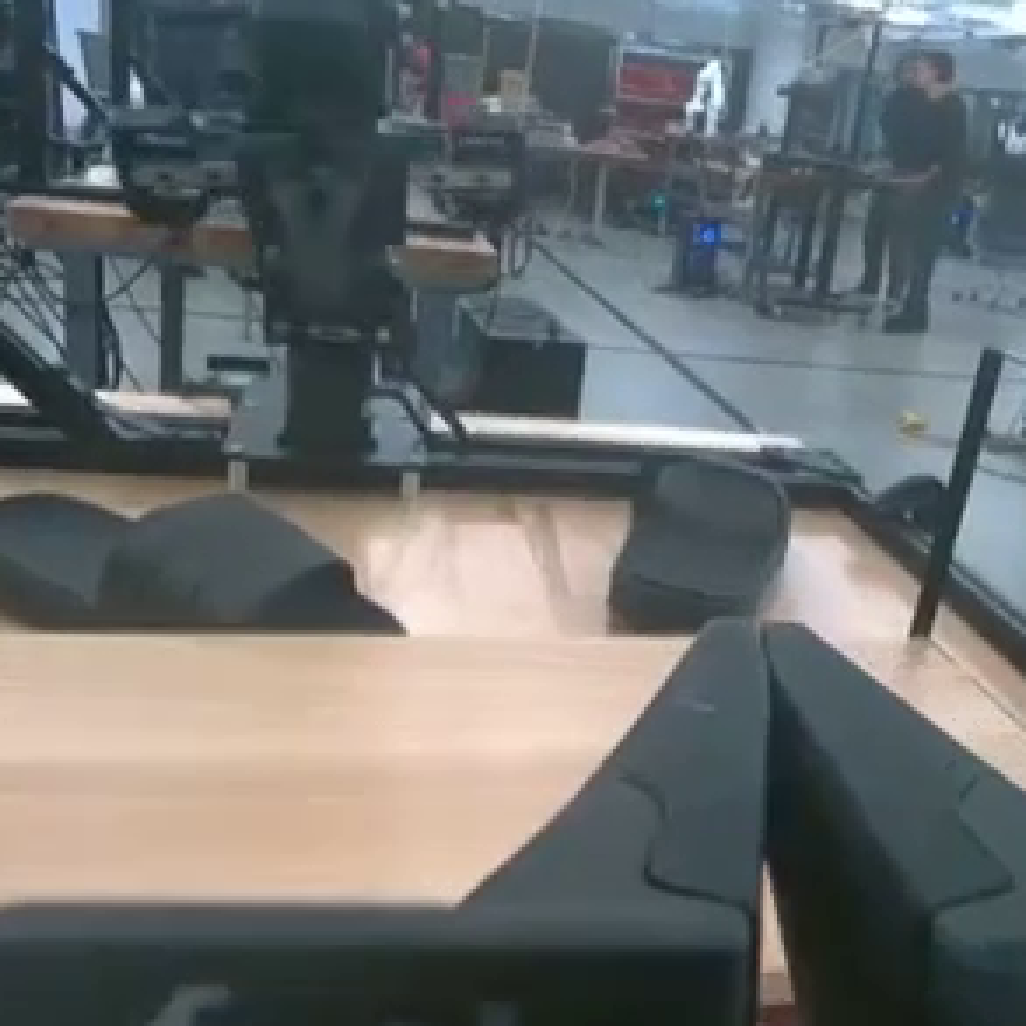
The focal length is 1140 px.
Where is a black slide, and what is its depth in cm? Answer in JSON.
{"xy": [709, 523], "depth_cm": 66.1}
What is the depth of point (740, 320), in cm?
449.6
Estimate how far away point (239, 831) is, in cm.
31.9
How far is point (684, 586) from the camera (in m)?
0.588
